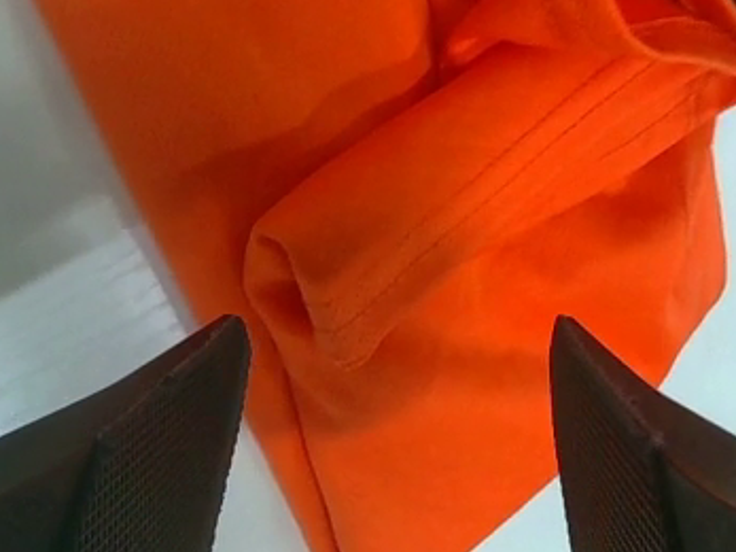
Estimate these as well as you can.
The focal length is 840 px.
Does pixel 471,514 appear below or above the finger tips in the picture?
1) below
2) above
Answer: 1
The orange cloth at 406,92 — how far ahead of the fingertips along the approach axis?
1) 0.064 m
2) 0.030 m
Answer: 1
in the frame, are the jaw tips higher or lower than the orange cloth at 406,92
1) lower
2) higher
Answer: 1
